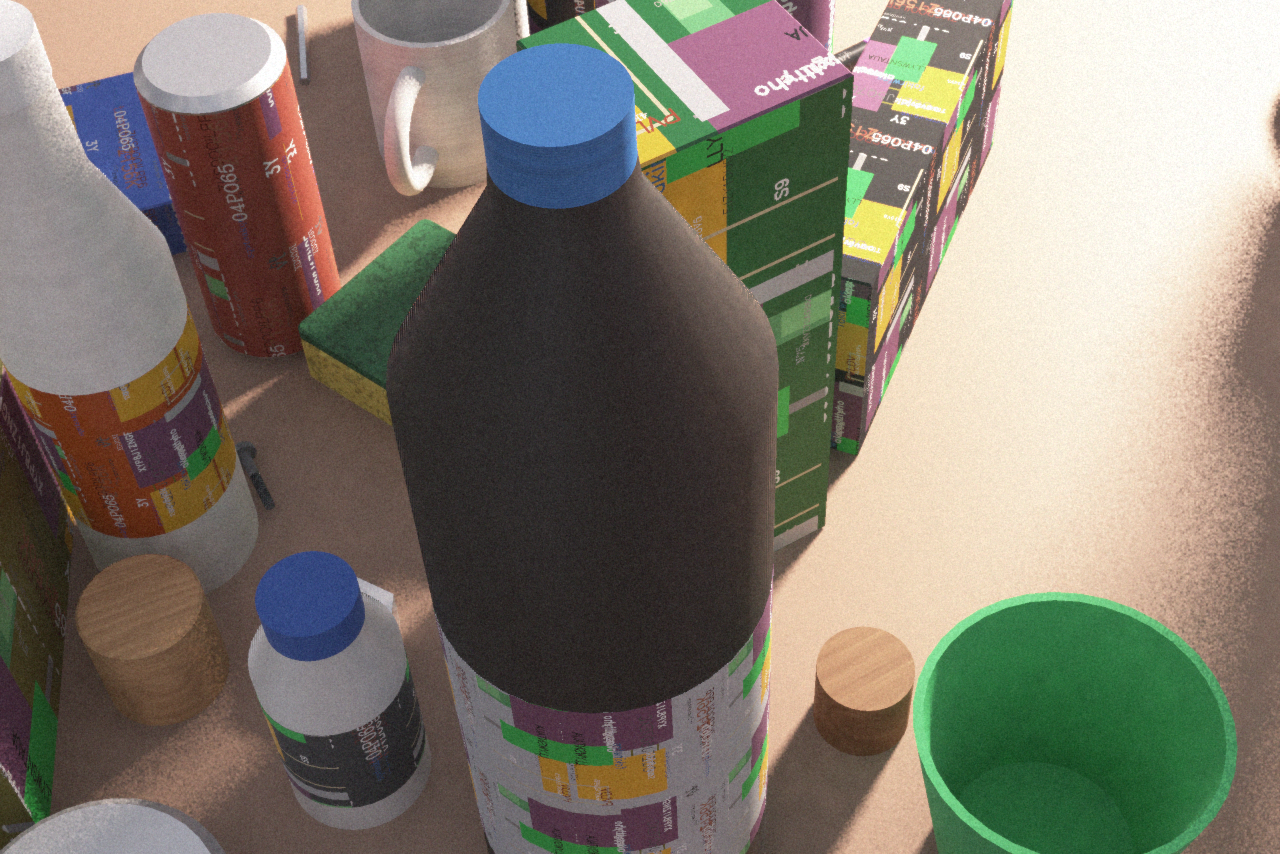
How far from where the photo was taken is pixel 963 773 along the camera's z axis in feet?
1.944

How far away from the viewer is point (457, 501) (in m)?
0.397

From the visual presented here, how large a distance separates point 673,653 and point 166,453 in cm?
23.9

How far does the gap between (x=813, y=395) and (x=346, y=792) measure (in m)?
0.196

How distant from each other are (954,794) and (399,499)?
0.230 m

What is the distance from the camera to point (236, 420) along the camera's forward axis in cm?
71.5

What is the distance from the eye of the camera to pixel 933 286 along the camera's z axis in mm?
745

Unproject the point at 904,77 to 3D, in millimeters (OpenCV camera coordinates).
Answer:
(98, -129, 686)

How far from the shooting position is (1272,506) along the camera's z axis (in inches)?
26.37

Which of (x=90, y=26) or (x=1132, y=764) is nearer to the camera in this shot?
(x=1132, y=764)

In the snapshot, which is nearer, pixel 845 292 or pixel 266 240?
pixel 845 292

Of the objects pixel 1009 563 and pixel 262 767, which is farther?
pixel 1009 563

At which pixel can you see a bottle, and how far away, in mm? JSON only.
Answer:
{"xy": [337, 693], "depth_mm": 545}

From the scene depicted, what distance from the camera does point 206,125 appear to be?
63.6 cm

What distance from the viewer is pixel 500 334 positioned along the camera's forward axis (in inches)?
14.81

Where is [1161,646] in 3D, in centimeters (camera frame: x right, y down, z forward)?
(15.4, 6.5, 54.9)

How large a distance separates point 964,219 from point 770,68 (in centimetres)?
27.5

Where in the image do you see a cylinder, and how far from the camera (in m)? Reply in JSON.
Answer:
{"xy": [863, 691], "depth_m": 0.594}

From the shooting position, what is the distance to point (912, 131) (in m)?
0.667
